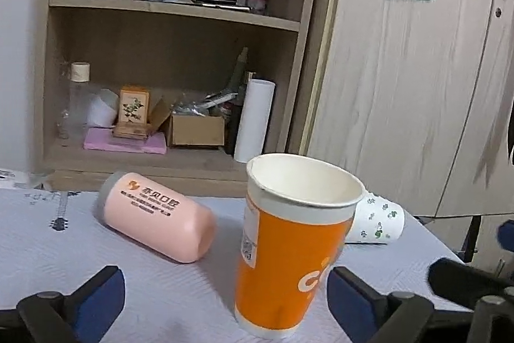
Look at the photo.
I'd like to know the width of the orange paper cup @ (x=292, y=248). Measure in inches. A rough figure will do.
Approximately 3 in
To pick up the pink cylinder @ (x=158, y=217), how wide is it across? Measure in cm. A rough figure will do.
Approximately 6 cm
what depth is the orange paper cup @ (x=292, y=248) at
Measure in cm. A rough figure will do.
Approximately 28 cm
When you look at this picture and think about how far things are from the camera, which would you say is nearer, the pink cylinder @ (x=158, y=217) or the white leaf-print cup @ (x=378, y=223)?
The pink cylinder
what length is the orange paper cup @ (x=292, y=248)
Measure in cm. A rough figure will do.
Approximately 14 cm
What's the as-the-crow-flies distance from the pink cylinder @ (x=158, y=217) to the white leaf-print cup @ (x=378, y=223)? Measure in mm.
Approximately 255 mm
